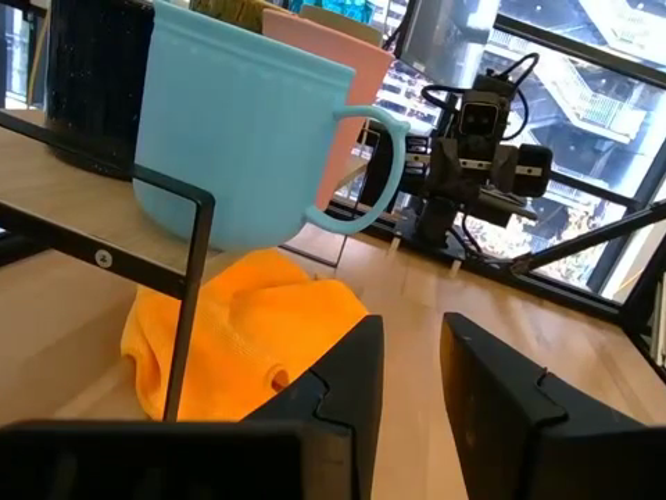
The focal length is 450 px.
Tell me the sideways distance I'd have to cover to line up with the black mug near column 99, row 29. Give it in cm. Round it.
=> Estimate: 14 cm to the left.
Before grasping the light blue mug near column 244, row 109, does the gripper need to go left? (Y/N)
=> Y
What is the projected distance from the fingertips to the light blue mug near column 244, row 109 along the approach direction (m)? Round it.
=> About 0.09 m, forward only.
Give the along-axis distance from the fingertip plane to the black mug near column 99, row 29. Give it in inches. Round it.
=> Around 5 in forward.
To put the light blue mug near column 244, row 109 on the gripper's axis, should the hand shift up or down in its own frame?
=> The gripper should go up.
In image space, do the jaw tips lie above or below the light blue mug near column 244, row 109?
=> In the image, the jaw tips are below the light blue mug near column 244, row 109.
